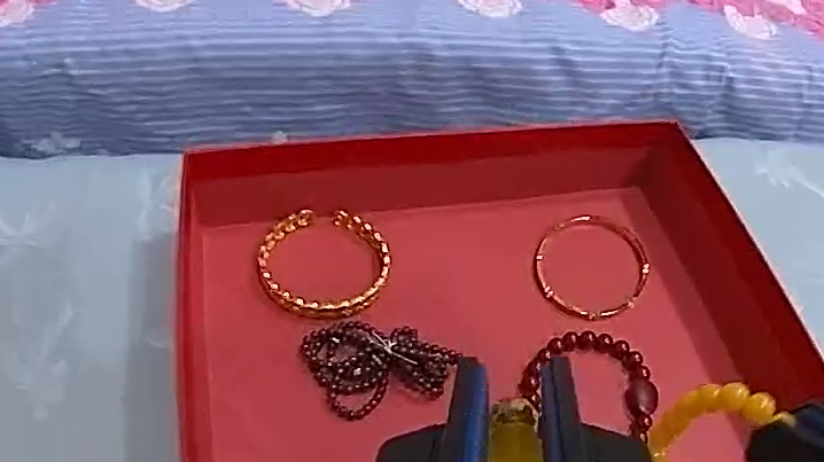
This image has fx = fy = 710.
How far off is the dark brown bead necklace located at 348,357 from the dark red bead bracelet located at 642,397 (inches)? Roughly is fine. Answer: about 5 inches
